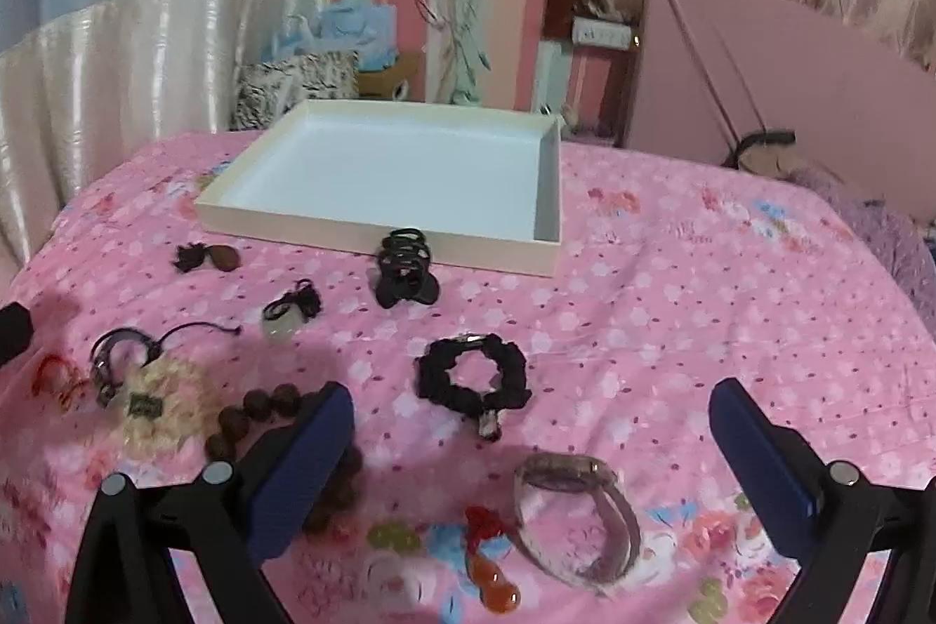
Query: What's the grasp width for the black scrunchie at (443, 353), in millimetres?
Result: approx. 64 mm
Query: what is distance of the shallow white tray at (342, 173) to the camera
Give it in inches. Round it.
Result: approx. 16 in
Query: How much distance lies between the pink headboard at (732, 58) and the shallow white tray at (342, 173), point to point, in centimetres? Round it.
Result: approx. 95 cm
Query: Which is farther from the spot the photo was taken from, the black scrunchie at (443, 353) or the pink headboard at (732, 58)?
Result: the pink headboard
